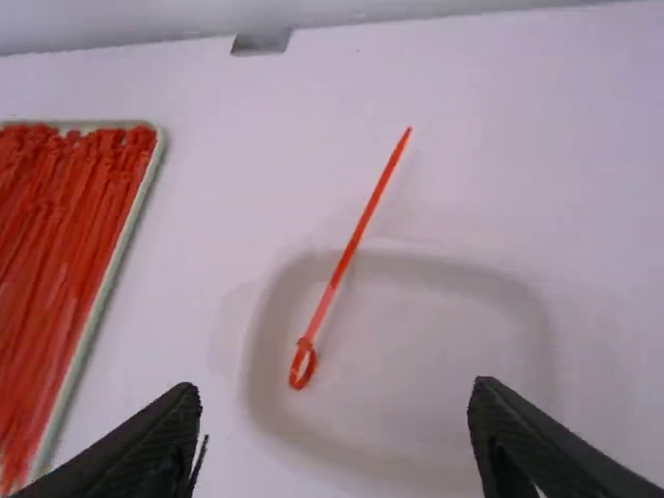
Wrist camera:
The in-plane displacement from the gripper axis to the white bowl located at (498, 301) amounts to 0.105 m right and 0.069 m down.
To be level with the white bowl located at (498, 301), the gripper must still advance 0.152 m.
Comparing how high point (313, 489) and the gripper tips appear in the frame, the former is lower.
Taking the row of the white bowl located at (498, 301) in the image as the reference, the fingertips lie below it.
